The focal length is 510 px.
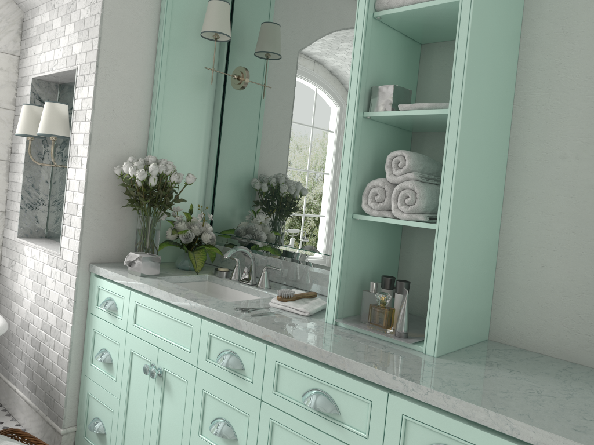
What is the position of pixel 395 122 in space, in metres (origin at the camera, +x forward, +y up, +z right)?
(2.15, 0.33, 0.41)

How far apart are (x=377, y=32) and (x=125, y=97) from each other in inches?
62.5

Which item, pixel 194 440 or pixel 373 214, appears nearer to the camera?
pixel 373 214

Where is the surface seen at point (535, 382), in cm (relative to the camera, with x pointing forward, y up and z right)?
(161, -57, 75)

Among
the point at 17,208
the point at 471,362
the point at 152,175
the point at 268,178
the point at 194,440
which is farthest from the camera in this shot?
the point at 17,208

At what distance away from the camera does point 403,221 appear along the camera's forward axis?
1928 mm

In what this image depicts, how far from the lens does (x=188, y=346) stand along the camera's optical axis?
2259 mm

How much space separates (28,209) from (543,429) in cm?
337

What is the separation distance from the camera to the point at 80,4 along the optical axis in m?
3.02

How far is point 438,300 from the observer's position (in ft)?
5.80

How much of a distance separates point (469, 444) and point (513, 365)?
0.48 m

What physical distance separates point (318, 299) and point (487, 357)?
0.80m

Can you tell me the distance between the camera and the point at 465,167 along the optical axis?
1.80m

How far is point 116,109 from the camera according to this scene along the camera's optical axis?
9.67 feet

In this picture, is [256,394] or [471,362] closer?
[471,362]

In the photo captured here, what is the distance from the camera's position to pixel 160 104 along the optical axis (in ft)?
10.1

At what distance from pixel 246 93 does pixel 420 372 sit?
2.10 meters

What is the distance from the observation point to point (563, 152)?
1932 millimetres

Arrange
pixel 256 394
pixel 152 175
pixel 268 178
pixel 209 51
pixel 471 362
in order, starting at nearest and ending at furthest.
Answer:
pixel 471 362, pixel 256 394, pixel 152 175, pixel 268 178, pixel 209 51

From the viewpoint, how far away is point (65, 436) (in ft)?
9.49

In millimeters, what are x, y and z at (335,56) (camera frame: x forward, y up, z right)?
(2710, 762, 203)

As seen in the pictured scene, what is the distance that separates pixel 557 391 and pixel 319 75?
6.16 feet

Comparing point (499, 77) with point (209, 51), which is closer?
point (499, 77)
